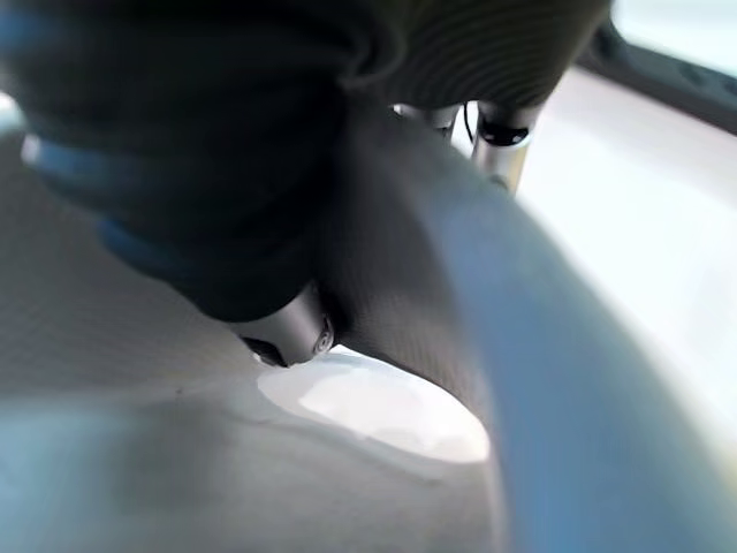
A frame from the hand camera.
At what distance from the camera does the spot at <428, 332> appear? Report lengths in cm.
8.5 centimetres
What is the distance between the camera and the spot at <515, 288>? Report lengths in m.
0.061 metres
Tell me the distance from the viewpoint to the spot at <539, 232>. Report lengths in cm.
6.9 centimetres
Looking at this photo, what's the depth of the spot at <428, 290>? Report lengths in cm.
7.6 centimetres
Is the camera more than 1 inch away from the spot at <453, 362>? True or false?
true
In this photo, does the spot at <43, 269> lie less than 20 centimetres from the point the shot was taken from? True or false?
true
